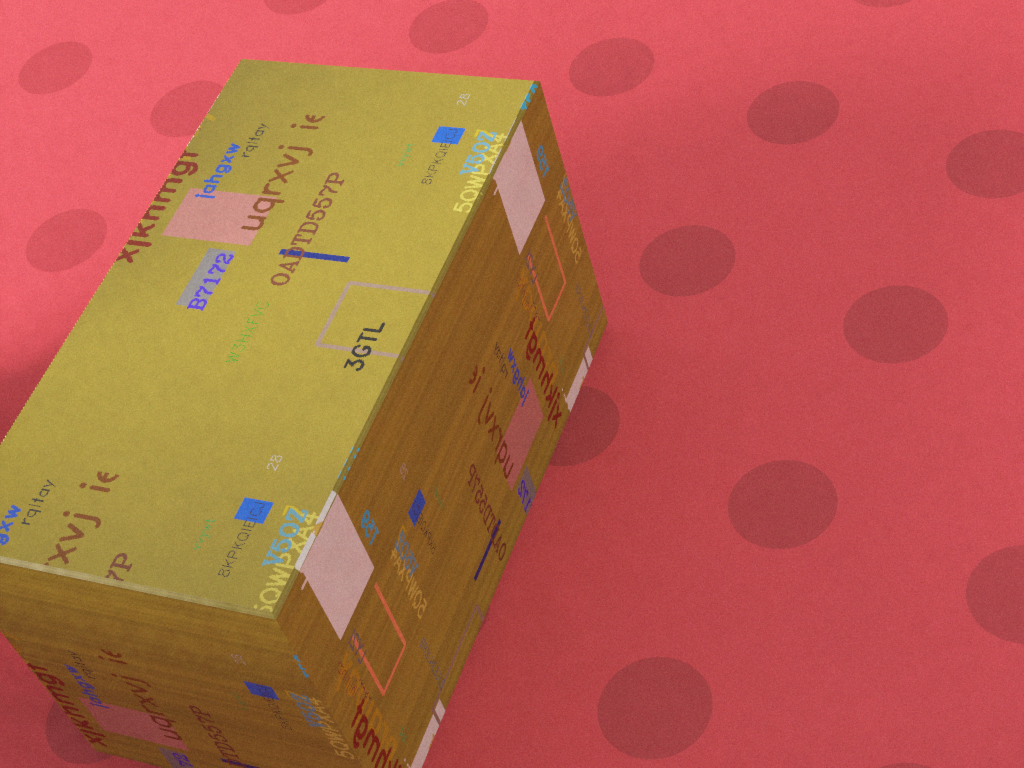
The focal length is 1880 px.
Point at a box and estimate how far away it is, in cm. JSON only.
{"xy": [301, 423], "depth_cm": 32.3}
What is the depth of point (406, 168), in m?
0.359
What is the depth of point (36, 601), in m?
0.327
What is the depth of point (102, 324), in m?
0.350
